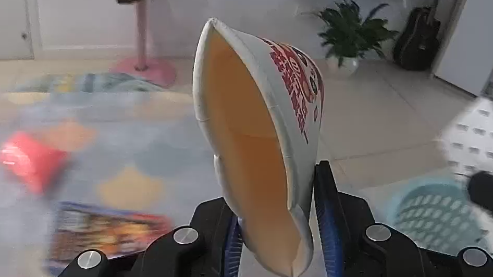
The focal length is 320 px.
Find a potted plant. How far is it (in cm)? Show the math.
Position in the image: (348, 36)
Endpoints: (322, 41), (386, 20)
Size in the image = √((386 - 322)² + (41 - 20)²) = 67 px
Physical size ≈ 40.6 cm
Depth = focal length × physical size / size in the image = 320 × 40.6 / 67 = 193.9 cm
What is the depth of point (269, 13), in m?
1.907
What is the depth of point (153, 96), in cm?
34.1
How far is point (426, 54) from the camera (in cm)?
242.4
